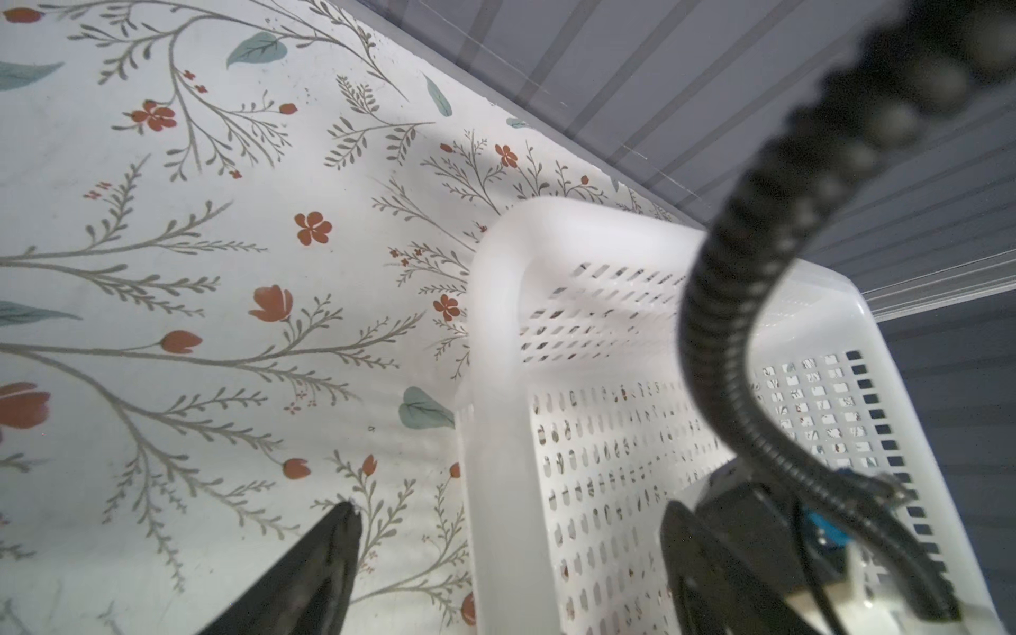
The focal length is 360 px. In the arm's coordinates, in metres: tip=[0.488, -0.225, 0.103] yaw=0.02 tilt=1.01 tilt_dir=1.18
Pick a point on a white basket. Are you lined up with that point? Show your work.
White basket: at (587, 440)
Spot straight below the gripper: (408, 507)
Gap right in the image ≈ 0.108 m
Gap up in the image ≈ 0.033 m
Image right, in the arm's axes = (cos(yaw), sin(yaw)) = (cos(0.02), sin(0.02)) = (1.000, 0.020)
Image up, in the arm's axes = (-sin(yaw), cos(yaw)) = (-0.020, 1.000)
Move = gap right × image right + gap up × image up = 0.108 × (1.000, 0.020) + 0.033 × (-0.020, 1.000) = (0.107, 0.035) m
Target = tip + move = (0.488, -0.225) + (0.107, 0.035) = (0.595, -0.190) m
Length of the move = √(0.107² + 0.035²) = 0.113 m
Lined up (within 0.02 m)? 0.113 ≥ 0.02, so no
